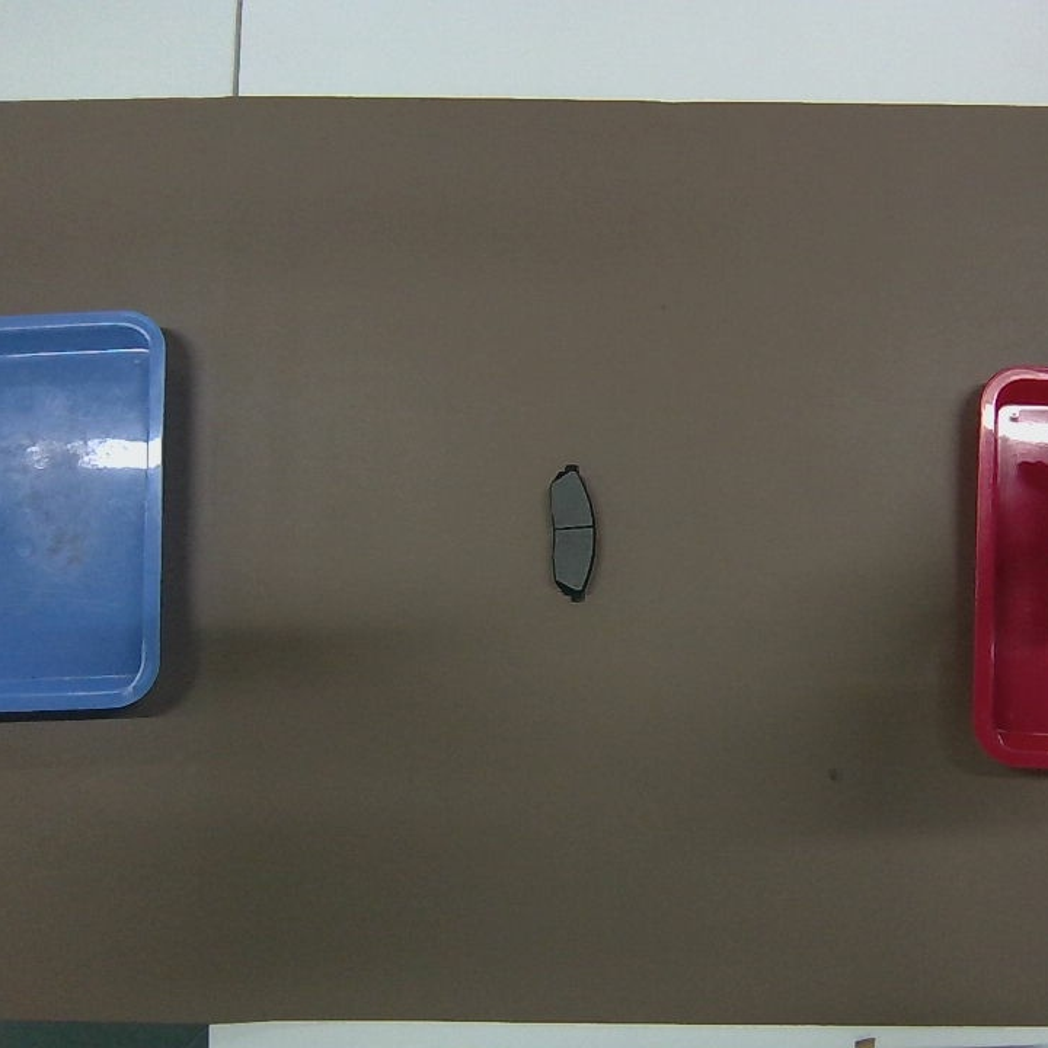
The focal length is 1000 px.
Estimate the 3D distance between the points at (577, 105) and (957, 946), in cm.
79.2
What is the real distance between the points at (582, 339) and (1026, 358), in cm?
39.0
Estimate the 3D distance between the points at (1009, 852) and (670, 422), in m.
0.459
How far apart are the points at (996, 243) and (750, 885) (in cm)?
59.4
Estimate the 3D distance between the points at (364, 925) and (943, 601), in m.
0.551
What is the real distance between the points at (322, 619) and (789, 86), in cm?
63.0
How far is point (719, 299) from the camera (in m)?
0.879
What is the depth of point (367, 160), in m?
0.889
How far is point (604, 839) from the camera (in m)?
0.833
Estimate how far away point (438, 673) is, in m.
0.845
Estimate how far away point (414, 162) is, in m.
0.889
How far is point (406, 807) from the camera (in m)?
0.835
